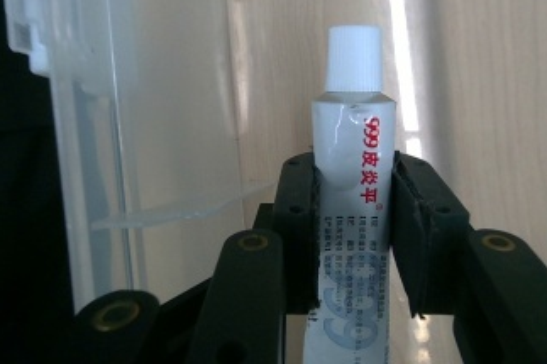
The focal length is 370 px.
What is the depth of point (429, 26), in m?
0.166
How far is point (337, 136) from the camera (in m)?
0.092
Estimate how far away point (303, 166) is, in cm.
9.9
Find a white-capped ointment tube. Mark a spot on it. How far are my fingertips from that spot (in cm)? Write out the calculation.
Where the fingertips would meet: pixel (350, 182), depth ≈ 11.2 cm
White-capped ointment tube: pixel (353, 110), depth ≈ 9.1 cm
Forward = object depth − fingertip depth = 9.1 − 11.2 = -2.1 cm
Right of the fingertips ≈ -0.1 cm
Down from the fingertips ≈ -1.9 cm
Distance = √(forward² + right² + down²) = √((-2.1)² + (-0.1)² + (-1.9)²) = 2.8 cm
